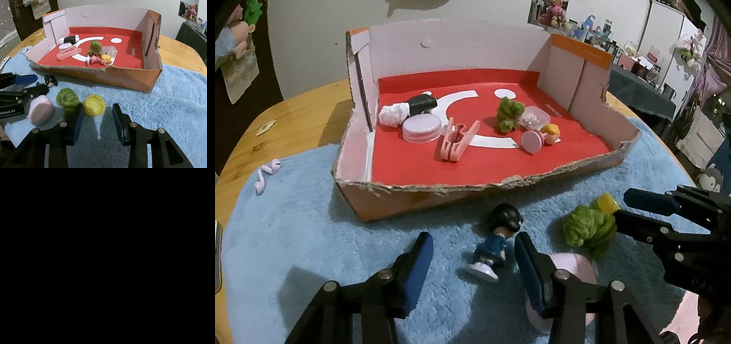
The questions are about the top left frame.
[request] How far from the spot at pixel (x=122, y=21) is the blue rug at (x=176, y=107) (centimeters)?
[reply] 26.6 centimeters.
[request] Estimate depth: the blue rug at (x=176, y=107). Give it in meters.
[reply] 0.130 meters.
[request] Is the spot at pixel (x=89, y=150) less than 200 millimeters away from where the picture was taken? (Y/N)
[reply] Y.
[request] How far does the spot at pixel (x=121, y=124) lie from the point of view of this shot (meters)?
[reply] 0.081 meters.
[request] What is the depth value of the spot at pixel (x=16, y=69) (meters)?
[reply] 0.212 meters.
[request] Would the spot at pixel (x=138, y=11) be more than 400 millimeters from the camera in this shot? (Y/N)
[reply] N.
